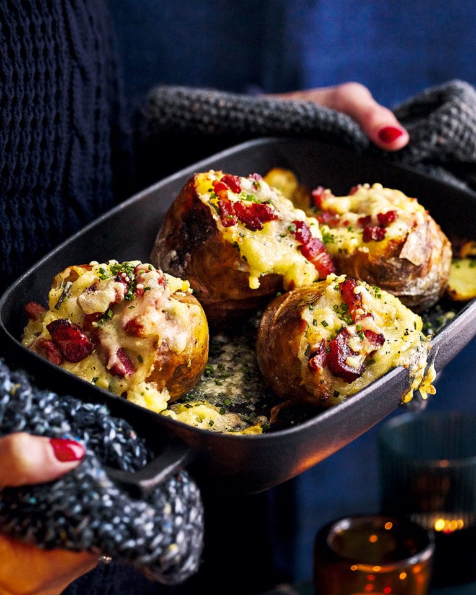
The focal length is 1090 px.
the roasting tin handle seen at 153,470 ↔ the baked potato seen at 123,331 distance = 3.1 inches
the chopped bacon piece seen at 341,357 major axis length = 1.0 inches
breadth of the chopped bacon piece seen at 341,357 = 0.6 inches
